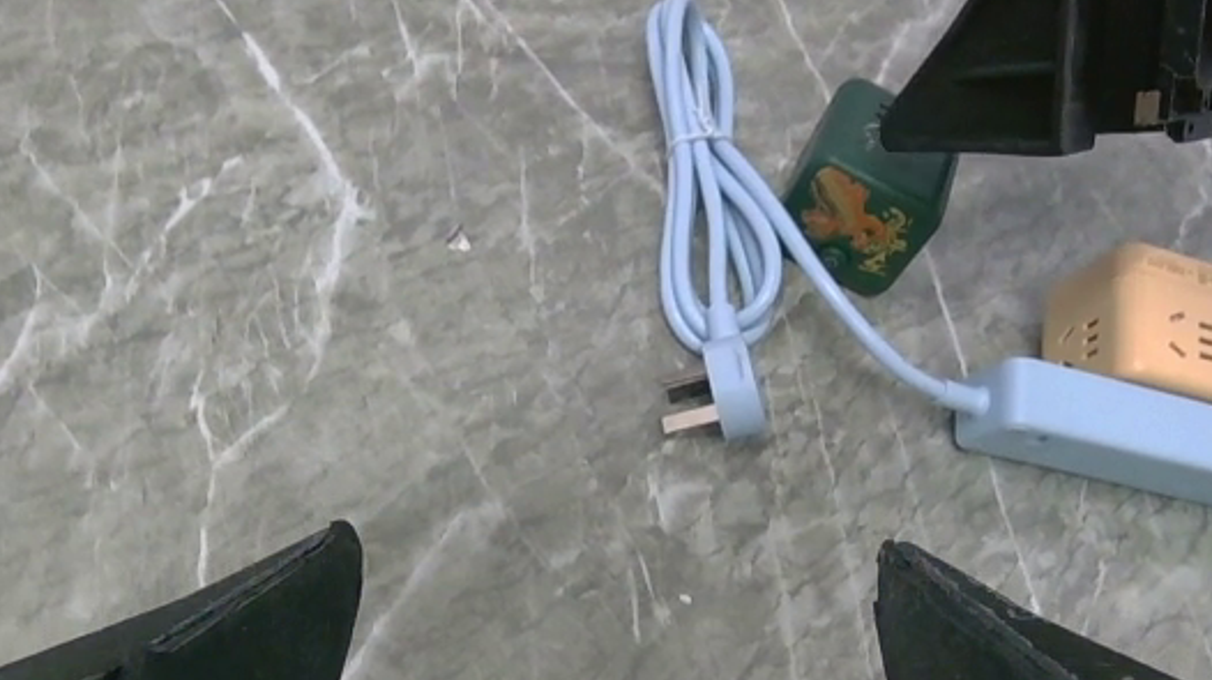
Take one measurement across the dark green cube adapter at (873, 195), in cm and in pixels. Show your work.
Real span ≈ 5.9 cm
Edge pixels: (809, 143), (927, 239)
Span in the image = √((927 - 809)² + (239 - 143)²) = 152 px
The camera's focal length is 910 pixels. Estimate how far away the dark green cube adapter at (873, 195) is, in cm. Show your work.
Depth = focal length × real span / span in the image = 910 × 5.9 / 152 = 35.3 cm
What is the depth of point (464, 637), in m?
0.279
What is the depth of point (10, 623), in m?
0.246
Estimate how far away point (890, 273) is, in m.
0.372
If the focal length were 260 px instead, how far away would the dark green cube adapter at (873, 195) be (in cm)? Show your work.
Depth = focal length × real span / span in the image = 260 × 5.9 / 152 = 10.1 cm
